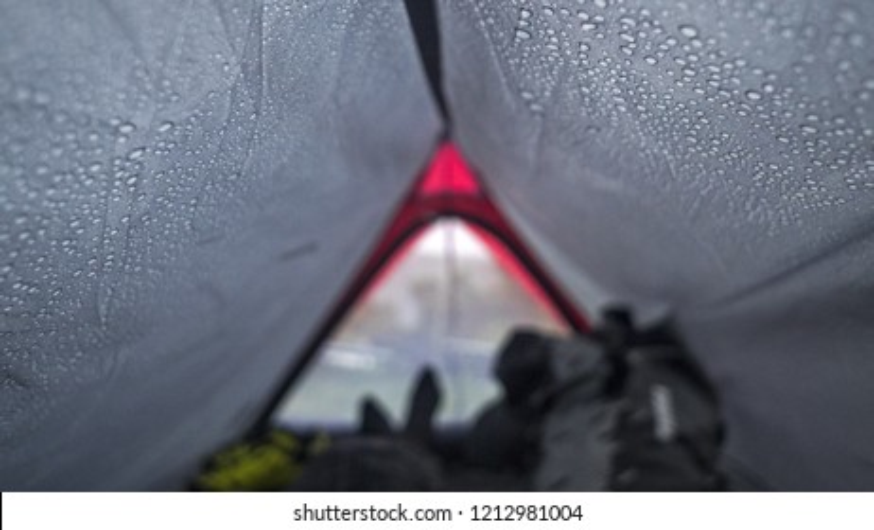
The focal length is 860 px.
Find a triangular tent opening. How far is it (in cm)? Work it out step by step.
Pixel: (428, 307)
Edge pixels: (296, 424), (511, 228)
Size in the image = √((511 − 296)² + (424 − 228)²) = 291 px
True size ≈ 70.0 cm
Distance from the camera = focal length × true size ÷ size in the image = 860 × 70.0 ÷ 291 = 206.9 cm
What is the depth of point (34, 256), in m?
0.896
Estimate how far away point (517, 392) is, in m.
1.598
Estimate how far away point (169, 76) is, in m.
0.868
